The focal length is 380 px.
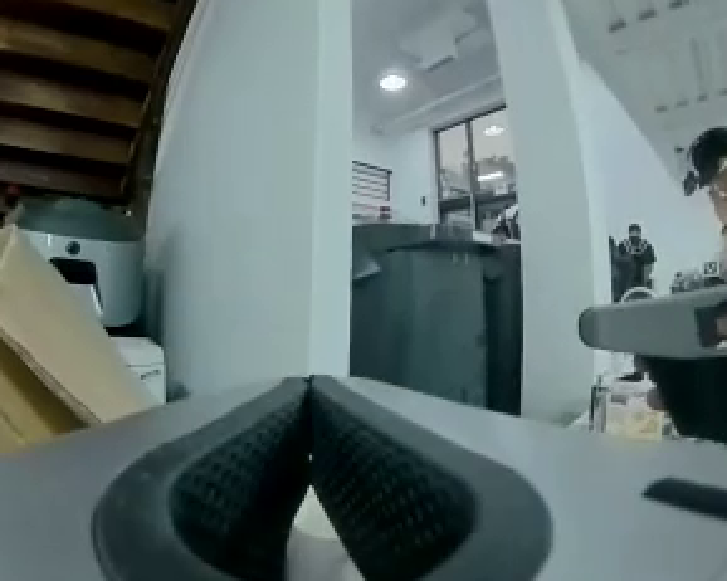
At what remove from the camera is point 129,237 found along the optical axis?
1153 mm

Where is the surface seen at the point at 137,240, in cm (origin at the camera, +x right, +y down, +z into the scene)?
(-79.6, -15.2, 118.9)

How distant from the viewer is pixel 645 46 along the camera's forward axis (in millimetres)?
2052

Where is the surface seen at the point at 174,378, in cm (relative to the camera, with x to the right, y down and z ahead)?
(-72.9, 37.5, 141.0)

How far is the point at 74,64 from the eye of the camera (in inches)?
44.77

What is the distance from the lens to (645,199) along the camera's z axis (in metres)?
4.546

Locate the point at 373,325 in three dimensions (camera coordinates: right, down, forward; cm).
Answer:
(2.5, 8.8, 95.9)

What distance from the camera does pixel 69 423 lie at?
0.830ft

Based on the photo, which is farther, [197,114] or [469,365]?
[197,114]

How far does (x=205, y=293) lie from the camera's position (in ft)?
3.785

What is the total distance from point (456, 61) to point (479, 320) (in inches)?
227.60

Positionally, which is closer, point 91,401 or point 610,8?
point 91,401

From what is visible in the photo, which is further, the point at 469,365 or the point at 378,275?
the point at 469,365

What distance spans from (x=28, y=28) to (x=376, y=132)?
5309 mm

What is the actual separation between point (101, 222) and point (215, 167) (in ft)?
1.420

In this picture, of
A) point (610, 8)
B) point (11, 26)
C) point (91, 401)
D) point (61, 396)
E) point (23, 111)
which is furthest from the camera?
point (610, 8)

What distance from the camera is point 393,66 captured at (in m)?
5.479

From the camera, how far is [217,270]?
3.506 feet

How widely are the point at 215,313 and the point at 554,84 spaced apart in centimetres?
132.6

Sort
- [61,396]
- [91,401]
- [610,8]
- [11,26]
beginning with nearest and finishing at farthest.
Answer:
[61,396] → [91,401] → [11,26] → [610,8]

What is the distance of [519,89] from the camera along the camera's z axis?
1205mm

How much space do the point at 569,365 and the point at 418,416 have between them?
1243 millimetres

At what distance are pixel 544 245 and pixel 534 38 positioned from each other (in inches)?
29.12
